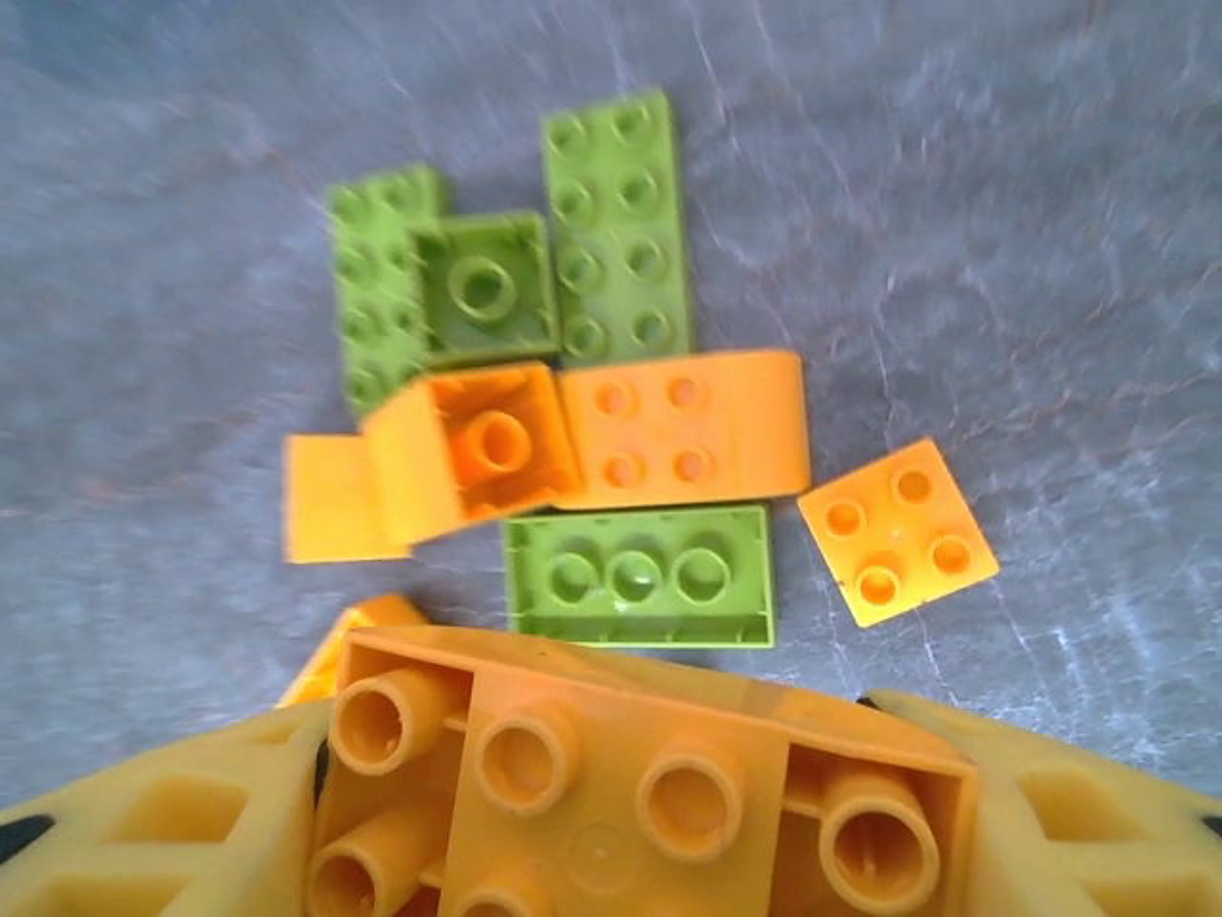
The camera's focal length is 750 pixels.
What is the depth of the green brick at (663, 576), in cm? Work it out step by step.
Actual size: about 6.4 cm
Opposite edges: (508, 576), (770, 576)
Size in the image = 770 - 508 = 262 px
Depth = focal length * actual size / size in the image = 750 * 6.4 / 262 = 18.3 cm
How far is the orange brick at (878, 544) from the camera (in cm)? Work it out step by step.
Actual size: about 3.1 cm
Opposite edges: (831, 568), (965, 502)
Size in the image = sqrt((965 - 831)^2 + (568 - 502)^2) = 149 px
Depth = focal length * actual size / size in the image = 750 * 3.1 / 149 = 15.6 cm
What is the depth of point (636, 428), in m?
0.167
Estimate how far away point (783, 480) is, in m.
0.164
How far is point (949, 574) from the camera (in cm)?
15.3
